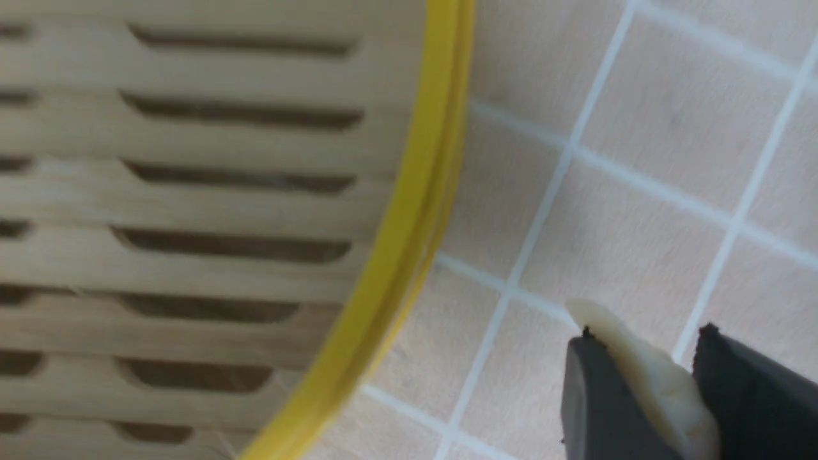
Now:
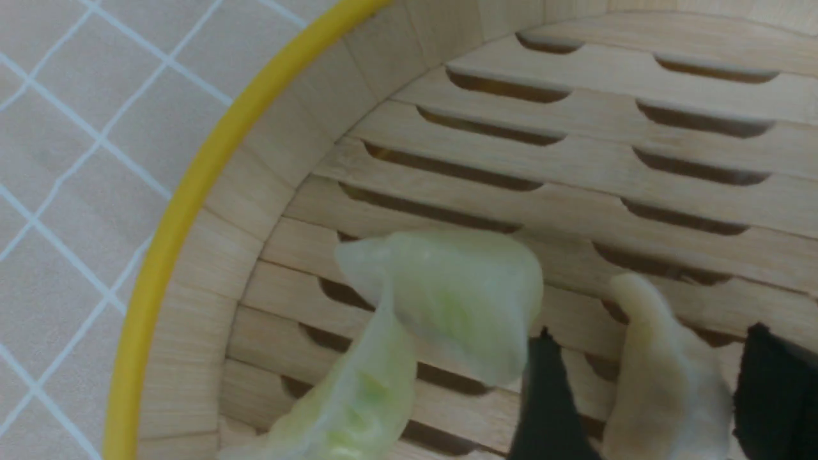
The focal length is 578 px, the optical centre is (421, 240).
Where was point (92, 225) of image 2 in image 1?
out of view
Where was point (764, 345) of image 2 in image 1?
on the gripper
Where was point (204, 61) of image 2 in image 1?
out of view
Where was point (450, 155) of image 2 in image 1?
out of view
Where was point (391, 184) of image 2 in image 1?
out of view
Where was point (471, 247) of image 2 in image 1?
out of view
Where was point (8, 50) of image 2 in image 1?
out of view
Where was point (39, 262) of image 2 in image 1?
out of view
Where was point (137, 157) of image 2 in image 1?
out of view
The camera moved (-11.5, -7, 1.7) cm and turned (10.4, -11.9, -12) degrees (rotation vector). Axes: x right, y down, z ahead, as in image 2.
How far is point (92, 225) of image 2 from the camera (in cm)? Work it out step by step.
In image 1: out of view, so can't triangulate
Depth ≈ 21.4 cm
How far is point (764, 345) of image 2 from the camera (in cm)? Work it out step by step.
In image 1: it moves with the camera, so can't triangulate
Depth ≈ 10.0 cm
